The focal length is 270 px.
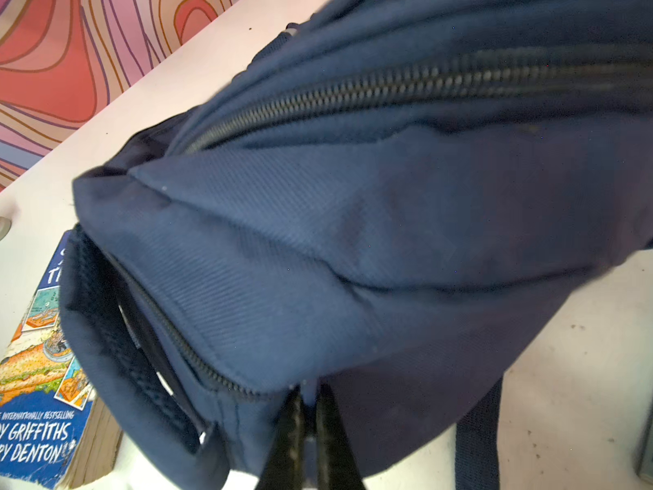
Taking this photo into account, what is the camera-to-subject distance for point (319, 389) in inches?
3.40

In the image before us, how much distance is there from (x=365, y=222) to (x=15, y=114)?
1.955 ft

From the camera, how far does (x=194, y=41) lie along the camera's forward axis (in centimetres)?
46.9

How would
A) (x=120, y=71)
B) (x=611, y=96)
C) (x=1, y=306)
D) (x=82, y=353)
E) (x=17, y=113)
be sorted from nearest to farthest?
1. (x=611, y=96)
2. (x=82, y=353)
3. (x=1, y=306)
4. (x=17, y=113)
5. (x=120, y=71)

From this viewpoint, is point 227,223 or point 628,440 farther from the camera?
point 628,440

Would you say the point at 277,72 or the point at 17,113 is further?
the point at 17,113

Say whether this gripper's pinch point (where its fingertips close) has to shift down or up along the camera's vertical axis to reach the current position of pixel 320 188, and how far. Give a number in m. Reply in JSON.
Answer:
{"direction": "up", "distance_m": 0.064}

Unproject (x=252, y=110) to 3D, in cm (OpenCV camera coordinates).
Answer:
(-2.1, -3.5, 7.7)

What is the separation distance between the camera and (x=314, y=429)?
0.08m

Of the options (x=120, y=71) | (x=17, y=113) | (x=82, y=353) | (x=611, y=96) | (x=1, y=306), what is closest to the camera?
(x=611, y=96)

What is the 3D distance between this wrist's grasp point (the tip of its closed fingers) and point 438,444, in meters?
0.14

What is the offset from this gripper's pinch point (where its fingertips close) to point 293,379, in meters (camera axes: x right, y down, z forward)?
(-0.007, -0.013, -0.013)

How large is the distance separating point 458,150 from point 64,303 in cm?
14.0

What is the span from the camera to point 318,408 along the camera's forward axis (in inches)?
3.16

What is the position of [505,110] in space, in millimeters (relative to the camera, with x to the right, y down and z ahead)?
(42, -30, 67)

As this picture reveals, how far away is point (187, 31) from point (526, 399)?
70.9cm

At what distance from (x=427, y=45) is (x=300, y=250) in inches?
2.14

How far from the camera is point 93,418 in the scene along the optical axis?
0.19 m

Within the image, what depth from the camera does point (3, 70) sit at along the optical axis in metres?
0.36

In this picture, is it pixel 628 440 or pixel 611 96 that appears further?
pixel 628 440

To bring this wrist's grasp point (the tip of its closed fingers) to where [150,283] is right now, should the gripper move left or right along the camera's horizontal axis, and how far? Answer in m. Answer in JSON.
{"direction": "left", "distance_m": 0.056}

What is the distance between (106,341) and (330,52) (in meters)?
0.12

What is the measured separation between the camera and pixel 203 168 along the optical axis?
0.262 ft

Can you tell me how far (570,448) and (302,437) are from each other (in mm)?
202

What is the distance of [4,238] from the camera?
32.7 cm

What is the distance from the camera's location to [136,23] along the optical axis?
0.45 metres

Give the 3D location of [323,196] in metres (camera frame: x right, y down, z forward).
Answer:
(-0.001, -0.012, 0.070)
